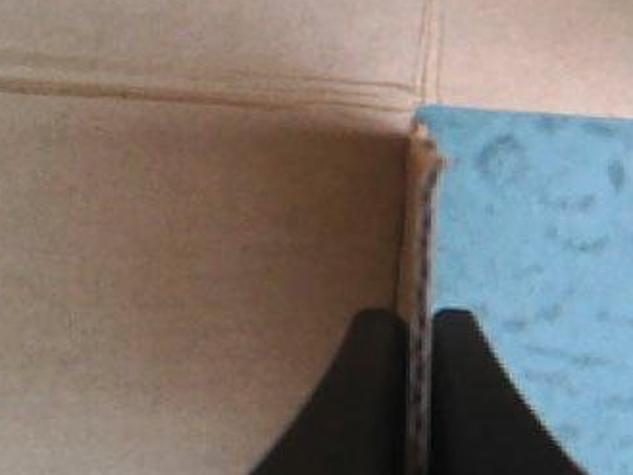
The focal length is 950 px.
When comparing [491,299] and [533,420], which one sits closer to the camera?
[533,420]

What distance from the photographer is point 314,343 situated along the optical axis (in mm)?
162

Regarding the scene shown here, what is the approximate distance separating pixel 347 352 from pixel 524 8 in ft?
0.241

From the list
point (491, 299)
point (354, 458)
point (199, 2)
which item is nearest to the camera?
point (354, 458)

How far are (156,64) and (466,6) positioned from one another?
50 mm

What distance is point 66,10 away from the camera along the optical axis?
0.464 feet

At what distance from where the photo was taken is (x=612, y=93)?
0.157m

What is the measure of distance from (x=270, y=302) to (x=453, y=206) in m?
0.037

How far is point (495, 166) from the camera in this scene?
168 millimetres

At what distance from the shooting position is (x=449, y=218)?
169mm

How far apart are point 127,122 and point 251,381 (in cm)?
4.7

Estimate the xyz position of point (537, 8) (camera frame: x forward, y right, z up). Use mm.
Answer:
(151, 36, 38)

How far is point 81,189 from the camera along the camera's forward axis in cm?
14.9

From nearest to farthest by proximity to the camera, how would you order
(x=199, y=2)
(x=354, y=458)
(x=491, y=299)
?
(x=354, y=458), (x=199, y=2), (x=491, y=299)

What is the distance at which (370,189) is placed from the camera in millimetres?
156

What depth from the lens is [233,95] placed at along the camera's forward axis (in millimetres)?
149

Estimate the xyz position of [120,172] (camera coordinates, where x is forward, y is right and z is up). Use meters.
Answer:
(0.149, -0.030, 0.010)

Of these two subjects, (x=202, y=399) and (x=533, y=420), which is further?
(x=202, y=399)

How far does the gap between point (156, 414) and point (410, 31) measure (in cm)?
7.4

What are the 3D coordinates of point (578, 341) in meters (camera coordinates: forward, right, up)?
(0.181, 0.050, -0.020)

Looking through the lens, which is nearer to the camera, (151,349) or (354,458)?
(354,458)

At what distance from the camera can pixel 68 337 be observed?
0.510 feet
